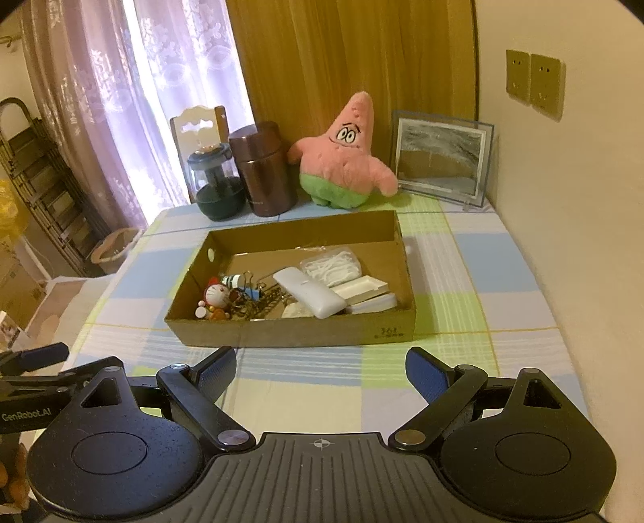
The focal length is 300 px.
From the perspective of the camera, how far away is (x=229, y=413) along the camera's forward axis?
33.6cm

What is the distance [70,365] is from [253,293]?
405 mm

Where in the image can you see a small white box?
[364, 288]

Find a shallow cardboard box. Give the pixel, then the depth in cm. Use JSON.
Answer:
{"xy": [281, 334], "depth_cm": 37.3}

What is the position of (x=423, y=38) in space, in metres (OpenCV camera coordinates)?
(0.204, -0.483, 0.437)

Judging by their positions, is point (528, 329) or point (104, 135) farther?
point (104, 135)

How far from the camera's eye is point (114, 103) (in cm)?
120.9

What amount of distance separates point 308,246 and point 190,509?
51.0 cm

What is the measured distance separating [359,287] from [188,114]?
48.89 inches

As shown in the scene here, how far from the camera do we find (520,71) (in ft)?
1.02

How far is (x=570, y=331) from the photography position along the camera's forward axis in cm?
30.5

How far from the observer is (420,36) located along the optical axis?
1.420 feet

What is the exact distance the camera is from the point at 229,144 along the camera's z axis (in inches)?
22.11

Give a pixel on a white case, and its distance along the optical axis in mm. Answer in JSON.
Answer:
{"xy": [309, 292], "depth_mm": 366}

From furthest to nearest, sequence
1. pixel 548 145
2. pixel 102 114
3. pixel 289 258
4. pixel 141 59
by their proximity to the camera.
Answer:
pixel 102 114, pixel 141 59, pixel 289 258, pixel 548 145

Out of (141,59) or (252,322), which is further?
(141,59)

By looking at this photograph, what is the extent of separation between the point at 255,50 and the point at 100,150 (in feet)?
5.27

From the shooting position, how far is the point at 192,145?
124.3 cm

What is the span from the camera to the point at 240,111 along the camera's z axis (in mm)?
1328

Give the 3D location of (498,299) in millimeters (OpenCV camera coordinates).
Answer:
(261, 30, 389)
